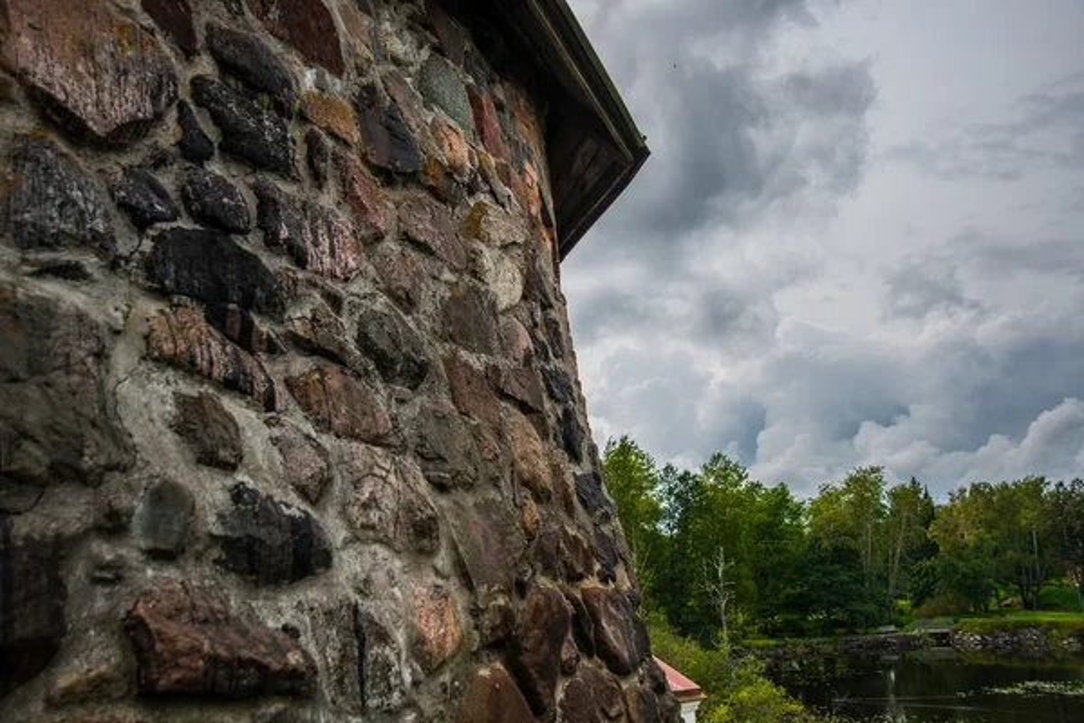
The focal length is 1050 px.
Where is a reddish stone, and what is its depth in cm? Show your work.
Location: (212, 647)
Endpoints: (125, 622), (315, 678)
Span in pixels = √((315 - 125)² + (678 - 622)²) = 198 px
True span ≈ 41.4 cm
Distance from the camera = focal length × true span / span in pixels = 1050 × 41.4 / 198 = 219.5 cm
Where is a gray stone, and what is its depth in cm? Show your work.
Location: (212, 270)
Endpoints: (150, 250), (280, 293)
Span in pixels = √((280 - 150)² + (293 - 250)²) = 137 px
True span ≈ 30.0 cm
Distance from the camera = focal length × true span / span in pixels = 1050 × 30.0 / 137 = 229.9 cm
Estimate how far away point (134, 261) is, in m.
2.262
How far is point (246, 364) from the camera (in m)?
2.302
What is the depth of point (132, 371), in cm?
223.6
